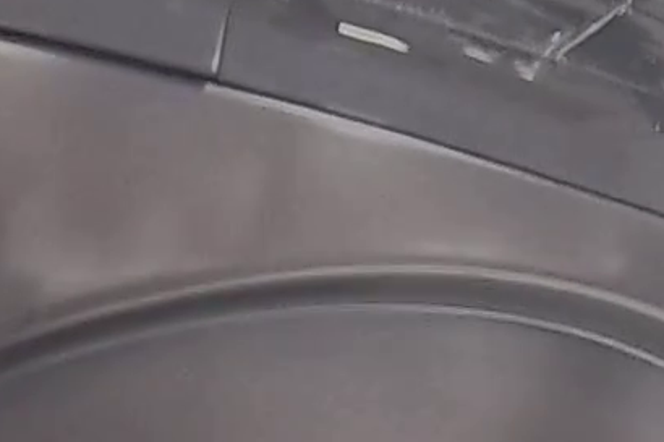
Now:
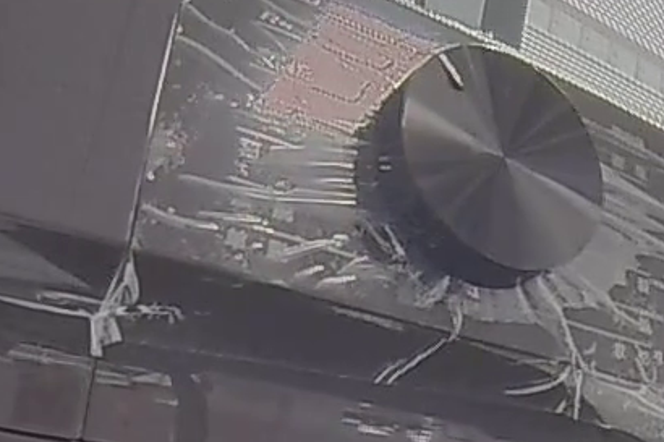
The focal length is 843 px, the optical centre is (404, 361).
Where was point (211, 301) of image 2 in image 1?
out of view
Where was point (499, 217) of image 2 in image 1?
out of view
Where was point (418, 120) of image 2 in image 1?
out of view
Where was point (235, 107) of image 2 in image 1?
out of view
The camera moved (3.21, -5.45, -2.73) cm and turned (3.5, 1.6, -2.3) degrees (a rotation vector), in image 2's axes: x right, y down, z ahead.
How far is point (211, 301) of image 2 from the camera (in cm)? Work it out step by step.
In image 1: out of view, so can't triangulate
Estimated depth ~ 16.9 cm
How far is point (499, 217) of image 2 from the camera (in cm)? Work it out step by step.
In image 1: out of view, so can't triangulate
Estimated depth ~ 19.0 cm
